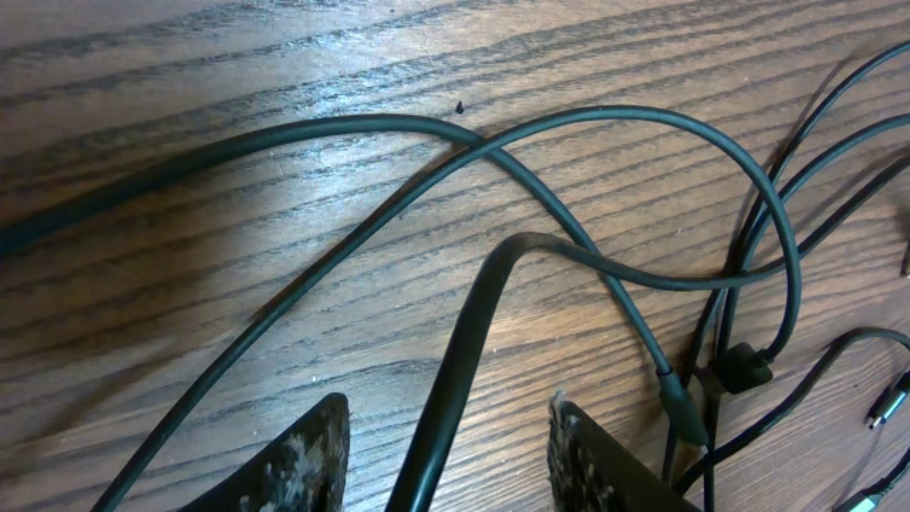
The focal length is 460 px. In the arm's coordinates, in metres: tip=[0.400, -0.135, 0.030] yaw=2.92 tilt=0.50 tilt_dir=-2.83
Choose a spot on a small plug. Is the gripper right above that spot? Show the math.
Small plug: at (680, 407)
Spot straight below the gripper: (394, 350)
Error right in the image ≈ 0.109 m
Error up in the image ≈ -0.039 m
Image right, in the arm's axes = (cos(yaw), sin(yaw)) = (cos(2.92), sin(2.92)) = (-0.976, 0.220)
Image up, in the arm's axes = (-sin(yaw), cos(yaw)) = (-0.220, -0.976)
Move = error right × image right + error up × image up = 0.109 × (-0.976, 0.220) + (-0.039) × (-0.220, -0.976) = (-0.098, 0.062) m
New position = tip + move = (0.400, -0.135) + (-0.098, 0.062) = (0.302, -0.073) m
Length of the move = √((-0.098)² + 0.062²) = 0.116 m
Lined up (within 0.02 m)? 0.116 ≥ 0.02, so no
